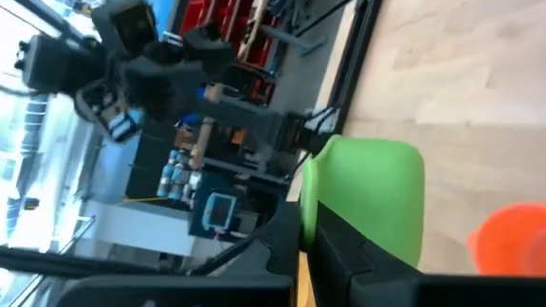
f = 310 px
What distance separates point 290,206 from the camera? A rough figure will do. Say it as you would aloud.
ten centimetres
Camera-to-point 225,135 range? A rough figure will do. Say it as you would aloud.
three hundred eighty-nine centimetres
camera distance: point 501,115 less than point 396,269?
no
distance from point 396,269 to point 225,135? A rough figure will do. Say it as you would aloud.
three hundred eighty-nine centimetres
